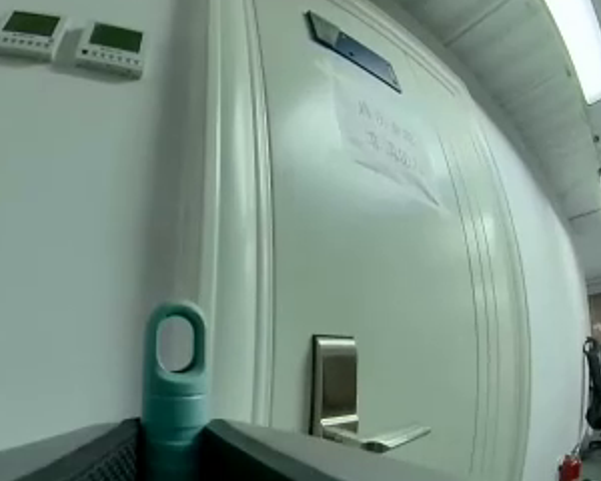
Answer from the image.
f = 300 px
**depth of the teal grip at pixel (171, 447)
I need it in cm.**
Approx. 8.1 cm

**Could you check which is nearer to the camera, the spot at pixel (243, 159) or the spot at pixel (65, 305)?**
The spot at pixel (65, 305)

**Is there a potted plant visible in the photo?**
No, there is not.

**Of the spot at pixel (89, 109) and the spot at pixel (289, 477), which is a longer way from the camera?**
The spot at pixel (89, 109)

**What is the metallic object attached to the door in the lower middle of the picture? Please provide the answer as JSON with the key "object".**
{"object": "door handle"}

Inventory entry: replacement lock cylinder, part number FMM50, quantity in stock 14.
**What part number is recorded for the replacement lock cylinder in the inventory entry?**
The recorded part number is FMM50.

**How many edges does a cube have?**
Twelve edges.

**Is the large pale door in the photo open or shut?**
The door is shut.

